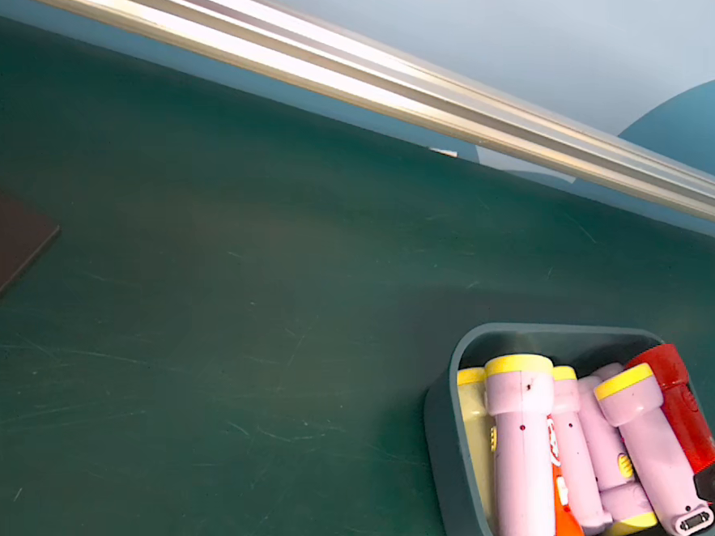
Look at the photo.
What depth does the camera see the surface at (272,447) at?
Approximately 33.5 centimetres.
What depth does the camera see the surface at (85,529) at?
Approximately 28.7 centimetres.
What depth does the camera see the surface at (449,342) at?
Approximately 41.5 centimetres.
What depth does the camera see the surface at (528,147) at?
Approximately 46.9 centimetres.
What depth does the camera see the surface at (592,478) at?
Approximately 35.4 centimetres.
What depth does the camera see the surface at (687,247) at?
Approximately 59.8 centimetres.
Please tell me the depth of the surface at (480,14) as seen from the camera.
About 43.0 centimetres from the camera.
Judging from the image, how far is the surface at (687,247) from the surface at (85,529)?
Estimated: 63.0 centimetres.
